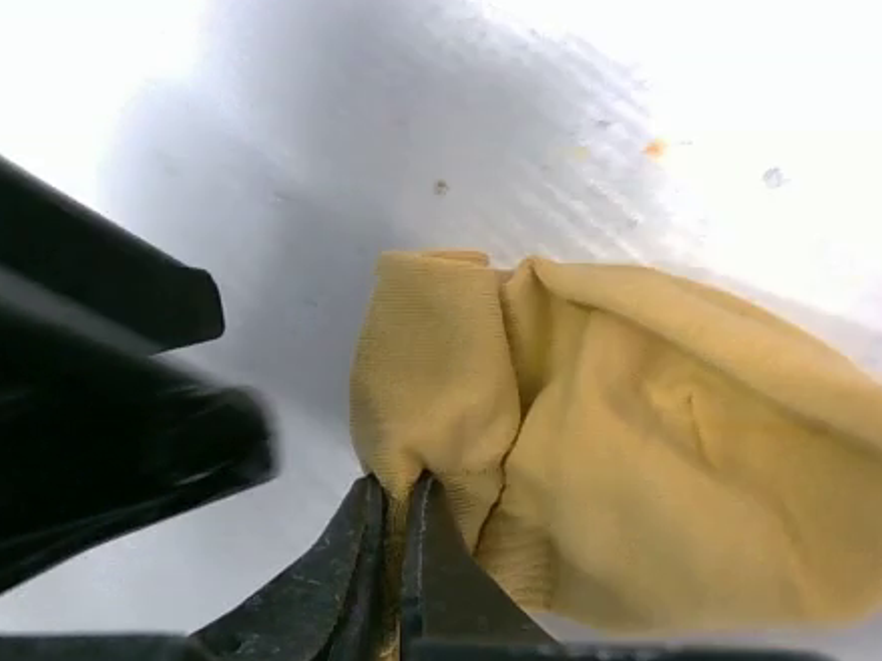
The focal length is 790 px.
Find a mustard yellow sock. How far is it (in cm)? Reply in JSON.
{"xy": [662, 459], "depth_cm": 13.1}
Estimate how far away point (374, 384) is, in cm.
14.5
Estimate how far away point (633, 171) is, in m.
0.143
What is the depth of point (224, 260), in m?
0.190
